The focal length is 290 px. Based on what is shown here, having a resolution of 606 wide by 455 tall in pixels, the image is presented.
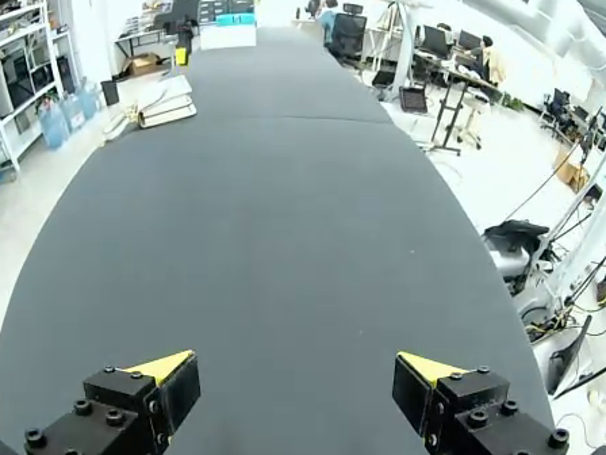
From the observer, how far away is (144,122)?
56.0 cm

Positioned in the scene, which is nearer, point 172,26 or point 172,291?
point 172,291

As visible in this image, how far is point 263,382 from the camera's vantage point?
0.732ft

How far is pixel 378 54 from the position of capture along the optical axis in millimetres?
4224

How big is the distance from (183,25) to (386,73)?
6.725ft

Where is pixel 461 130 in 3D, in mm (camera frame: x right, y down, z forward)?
(1633, -1039, 2523)

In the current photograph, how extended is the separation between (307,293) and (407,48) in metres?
2.132

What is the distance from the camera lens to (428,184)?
1.519 feet

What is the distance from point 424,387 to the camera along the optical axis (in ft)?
0.257

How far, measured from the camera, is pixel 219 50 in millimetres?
1272

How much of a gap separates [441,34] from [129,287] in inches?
116.08

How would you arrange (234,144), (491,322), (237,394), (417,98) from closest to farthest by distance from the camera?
(237,394) → (491,322) → (234,144) → (417,98)

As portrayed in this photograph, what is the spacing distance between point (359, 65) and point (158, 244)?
4.475 m

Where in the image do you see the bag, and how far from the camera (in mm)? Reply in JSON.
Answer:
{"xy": [167, 110], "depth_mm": 560}

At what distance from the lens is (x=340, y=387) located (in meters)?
0.224

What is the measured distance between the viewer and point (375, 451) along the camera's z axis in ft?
0.596

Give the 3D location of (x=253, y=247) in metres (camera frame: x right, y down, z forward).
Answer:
(-0.058, 0.023, 0.333)

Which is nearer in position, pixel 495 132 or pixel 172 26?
pixel 172 26
